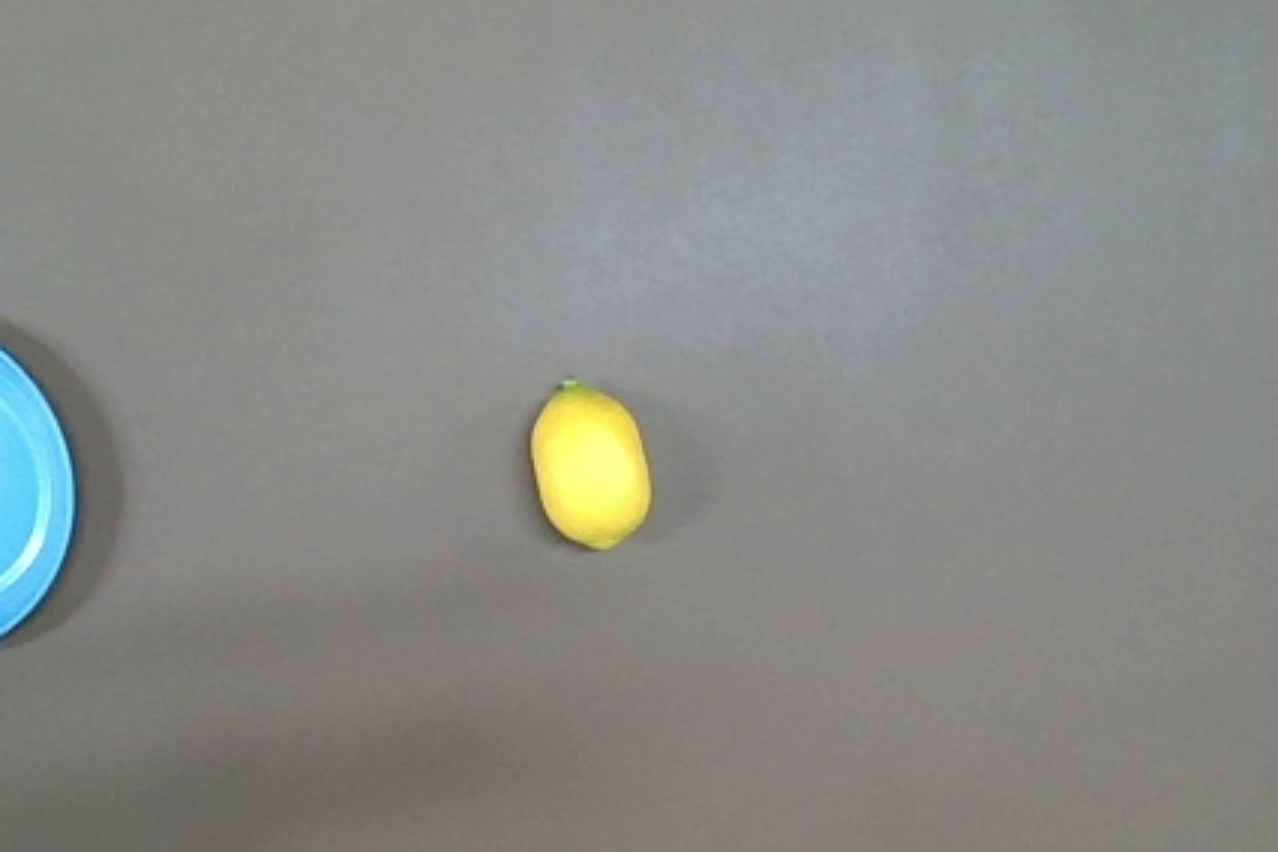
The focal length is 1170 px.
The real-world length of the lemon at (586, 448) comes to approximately 0.09 m.
